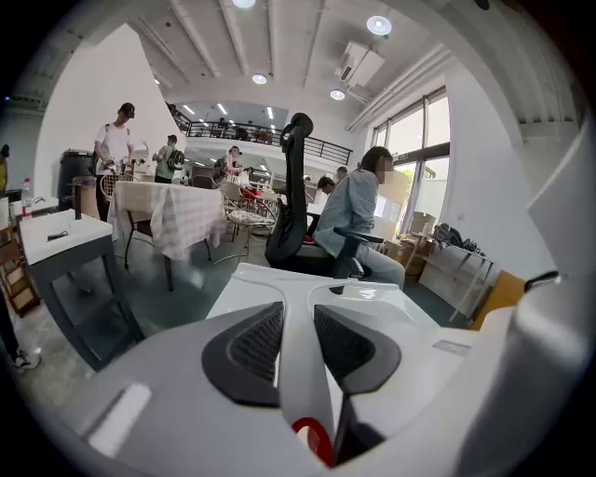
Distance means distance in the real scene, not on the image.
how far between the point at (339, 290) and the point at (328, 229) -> Approx. 16.4in.
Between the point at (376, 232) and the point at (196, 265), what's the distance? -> Approx. 126.8in.
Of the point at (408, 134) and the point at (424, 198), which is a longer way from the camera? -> The point at (408, 134).
